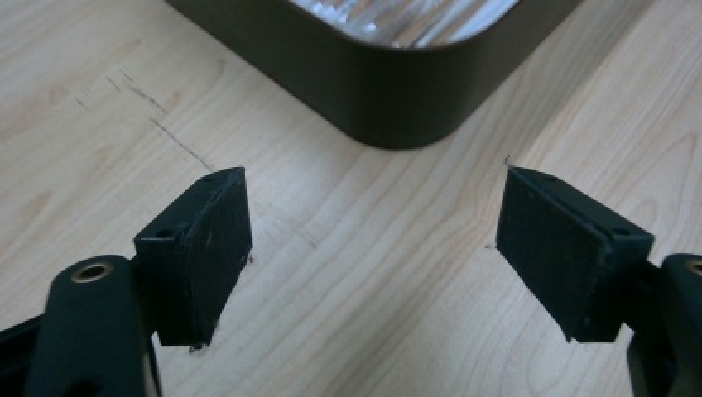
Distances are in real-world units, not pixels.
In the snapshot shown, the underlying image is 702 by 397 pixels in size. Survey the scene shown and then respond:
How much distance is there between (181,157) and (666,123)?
24.9 centimetres

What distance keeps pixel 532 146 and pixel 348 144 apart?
0.092 m

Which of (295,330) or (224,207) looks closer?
(224,207)

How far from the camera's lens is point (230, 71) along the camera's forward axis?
0.690 ft

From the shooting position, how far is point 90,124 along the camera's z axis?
19.8cm

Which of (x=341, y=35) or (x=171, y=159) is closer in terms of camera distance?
(x=341, y=35)

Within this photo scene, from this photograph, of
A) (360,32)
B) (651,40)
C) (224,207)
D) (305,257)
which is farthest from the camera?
(651,40)

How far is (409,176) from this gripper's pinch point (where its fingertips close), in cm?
6.7

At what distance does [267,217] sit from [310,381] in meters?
0.072

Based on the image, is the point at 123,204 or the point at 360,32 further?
the point at 123,204

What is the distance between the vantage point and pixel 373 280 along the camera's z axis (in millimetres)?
153

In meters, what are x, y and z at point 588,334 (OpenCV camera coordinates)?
(0.050, 0.029, 0.075)

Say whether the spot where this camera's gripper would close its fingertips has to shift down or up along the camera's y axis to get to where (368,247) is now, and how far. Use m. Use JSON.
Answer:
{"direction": "down", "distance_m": 0.020}

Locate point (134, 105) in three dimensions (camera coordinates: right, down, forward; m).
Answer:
(-0.123, -0.053, 0.203)

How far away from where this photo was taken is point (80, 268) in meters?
0.068

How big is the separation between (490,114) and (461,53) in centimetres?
6.8

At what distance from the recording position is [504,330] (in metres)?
0.143

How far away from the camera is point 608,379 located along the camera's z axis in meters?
0.134

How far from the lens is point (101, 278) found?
0.215 ft

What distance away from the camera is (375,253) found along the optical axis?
0.158 meters

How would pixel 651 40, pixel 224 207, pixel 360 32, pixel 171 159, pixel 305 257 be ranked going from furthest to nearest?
pixel 651 40 → pixel 171 159 → pixel 305 257 → pixel 360 32 → pixel 224 207

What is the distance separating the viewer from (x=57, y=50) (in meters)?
0.228

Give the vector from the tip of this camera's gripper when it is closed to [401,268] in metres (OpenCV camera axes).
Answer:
(0.012, 0.028, 0.043)

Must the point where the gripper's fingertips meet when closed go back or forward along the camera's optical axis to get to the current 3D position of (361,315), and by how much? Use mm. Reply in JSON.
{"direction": "forward", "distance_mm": 35}

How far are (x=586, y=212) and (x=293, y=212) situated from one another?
120 millimetres

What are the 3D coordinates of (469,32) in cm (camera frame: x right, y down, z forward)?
(4.2, -5.9, 12.6)

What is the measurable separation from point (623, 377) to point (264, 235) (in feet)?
0.502
